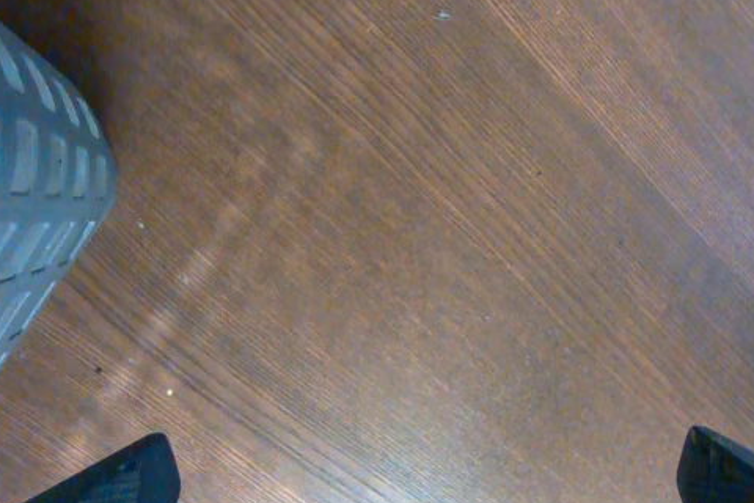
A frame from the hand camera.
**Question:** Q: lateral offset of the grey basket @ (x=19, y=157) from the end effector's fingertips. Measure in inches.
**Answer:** 4.6 inches left

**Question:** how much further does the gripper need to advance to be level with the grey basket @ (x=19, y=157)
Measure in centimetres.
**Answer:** 7.3 centimetres

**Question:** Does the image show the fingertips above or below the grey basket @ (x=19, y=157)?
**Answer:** below

